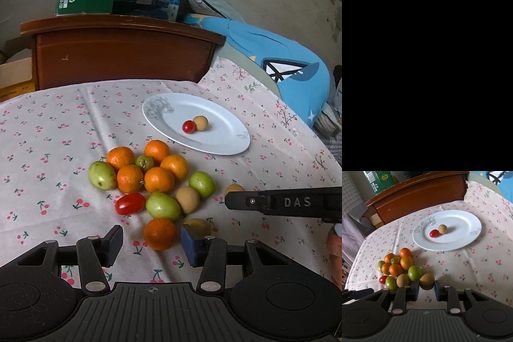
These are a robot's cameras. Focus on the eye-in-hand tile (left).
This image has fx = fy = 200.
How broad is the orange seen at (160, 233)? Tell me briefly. The orange seen at (160, 233): about 3.0 centimeters.
